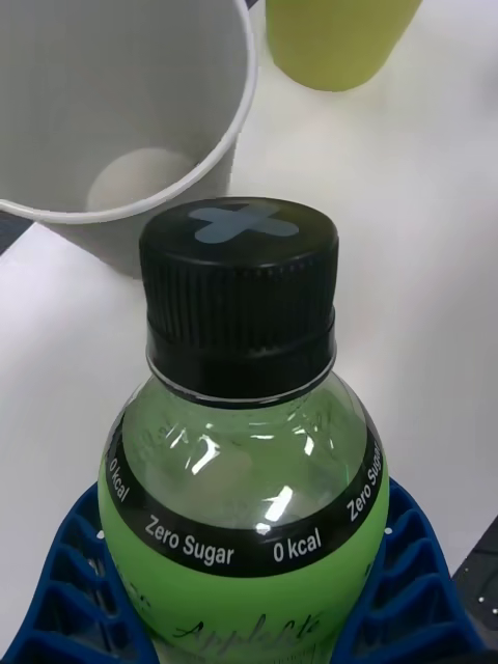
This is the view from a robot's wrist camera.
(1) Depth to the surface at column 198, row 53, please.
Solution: It's 12.5 in away.
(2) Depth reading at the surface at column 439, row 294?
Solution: It's 18.2 in away.
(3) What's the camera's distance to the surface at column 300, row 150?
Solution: The camera is 18.9 in from the surface at column 300, row 150.
